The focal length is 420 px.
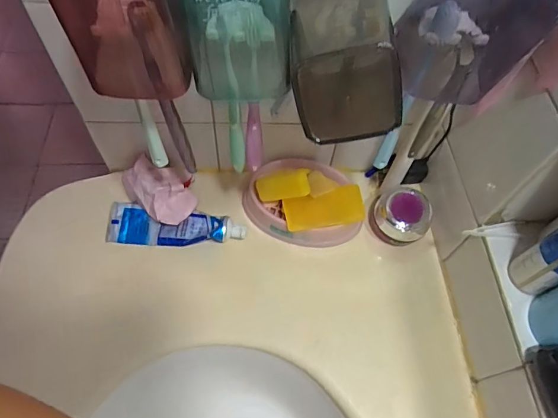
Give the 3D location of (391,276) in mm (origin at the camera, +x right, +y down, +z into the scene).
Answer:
(137, 83, 513)

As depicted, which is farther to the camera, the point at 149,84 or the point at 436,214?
the point at 436,214

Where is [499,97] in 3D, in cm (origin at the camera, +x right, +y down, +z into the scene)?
(20.7, -10.4, 39.3)

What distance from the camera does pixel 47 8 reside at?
0.365 metres

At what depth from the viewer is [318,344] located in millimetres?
473

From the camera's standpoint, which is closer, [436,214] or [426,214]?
[426,214]

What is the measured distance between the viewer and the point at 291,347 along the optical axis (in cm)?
47.3

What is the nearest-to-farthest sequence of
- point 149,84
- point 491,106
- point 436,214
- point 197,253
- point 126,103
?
point 149,84 < point 491,106 < point 126,103 < point 197,253 < point 436,214

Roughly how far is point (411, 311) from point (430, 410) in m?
0.104

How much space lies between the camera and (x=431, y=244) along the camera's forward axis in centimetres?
53.9

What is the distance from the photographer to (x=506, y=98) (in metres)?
0.390

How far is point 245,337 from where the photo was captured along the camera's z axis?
18.90 inches

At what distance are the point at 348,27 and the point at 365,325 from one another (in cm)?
33.1

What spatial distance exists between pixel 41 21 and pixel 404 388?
0.515 meters

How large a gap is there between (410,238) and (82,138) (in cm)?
135.0

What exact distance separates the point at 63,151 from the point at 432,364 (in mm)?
1446

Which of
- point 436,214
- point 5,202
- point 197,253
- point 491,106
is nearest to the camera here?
point 491,106

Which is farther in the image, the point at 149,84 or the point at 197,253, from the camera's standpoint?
the point at 197,253

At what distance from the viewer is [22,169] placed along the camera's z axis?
59.14 inches

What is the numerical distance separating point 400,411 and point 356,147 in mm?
318

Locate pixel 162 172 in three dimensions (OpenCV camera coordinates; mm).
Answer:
(-145, -45, 523)

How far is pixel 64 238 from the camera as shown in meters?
0.514

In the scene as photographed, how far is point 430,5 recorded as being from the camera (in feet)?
0.967
